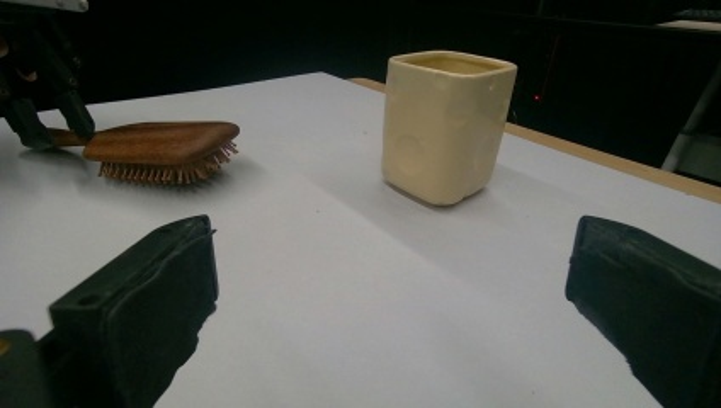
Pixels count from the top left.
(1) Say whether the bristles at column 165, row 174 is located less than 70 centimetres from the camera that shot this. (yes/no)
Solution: yes
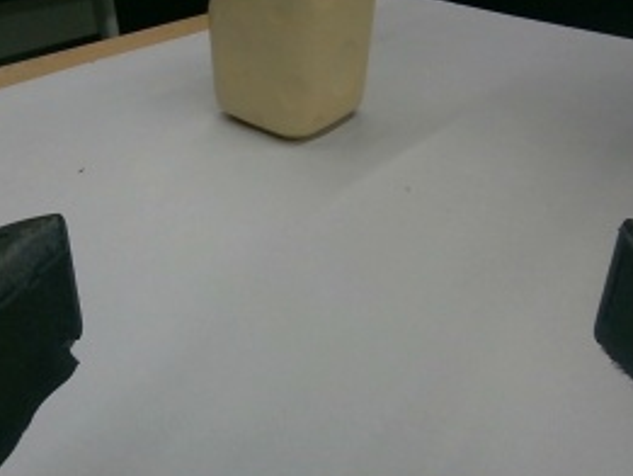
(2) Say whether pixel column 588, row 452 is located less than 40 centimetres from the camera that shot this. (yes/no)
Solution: yes
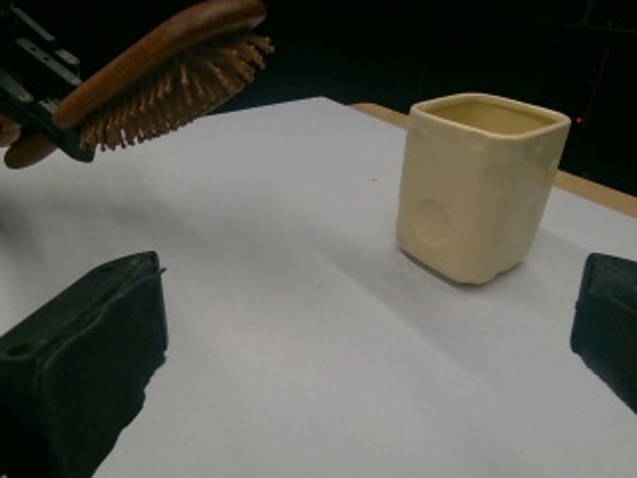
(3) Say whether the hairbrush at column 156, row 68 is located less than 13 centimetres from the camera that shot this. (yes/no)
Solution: no
